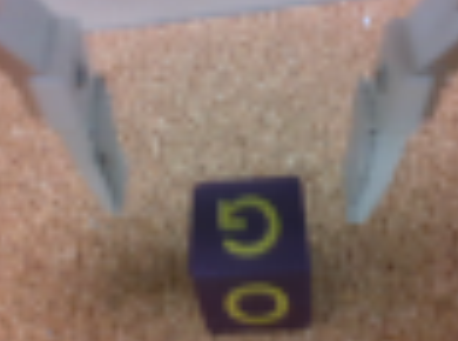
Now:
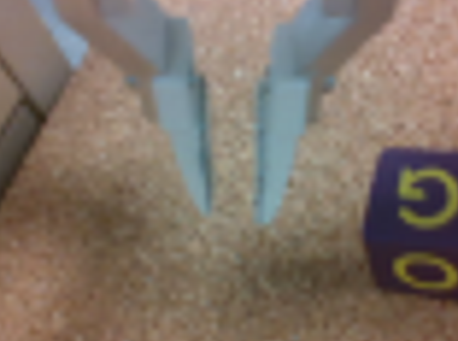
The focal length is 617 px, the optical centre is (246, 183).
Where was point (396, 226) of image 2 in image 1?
[221, 258]
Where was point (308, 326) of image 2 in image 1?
out of view
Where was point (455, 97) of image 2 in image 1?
[253, 136]
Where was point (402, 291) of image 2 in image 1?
[234, 331]
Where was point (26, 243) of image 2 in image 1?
out of view
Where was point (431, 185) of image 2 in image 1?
[250, 213]
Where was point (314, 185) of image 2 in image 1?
[126, 238]
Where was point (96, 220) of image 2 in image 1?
out of view
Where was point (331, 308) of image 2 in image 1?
out of view
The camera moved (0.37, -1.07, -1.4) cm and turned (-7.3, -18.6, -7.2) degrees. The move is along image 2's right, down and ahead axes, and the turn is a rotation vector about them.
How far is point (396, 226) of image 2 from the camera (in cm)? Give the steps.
Same point in image 1: (221, 258)
Lens distortion: small
With the camera's turn undone = (221, 258) rotated by (7.3, 18.6, 7.2) degrees = (421, 189)
Disparity in y = 189 − 226 = -37 px
Pixels from centre = 189 − 183 = 6 px
Depth = (focal length × move down − pixels from centre × move ahead) / disparity = (617 × (-1.07) − 6 × (-1.4)) / (-37) = (-660.19 − (-8.4)) / (-37) = -651.79 / (-37) = 17.6 cm
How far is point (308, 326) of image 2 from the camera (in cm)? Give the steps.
Same point in image 1: out of view, so can't triangulate
Depth ≈ 20.9 cm
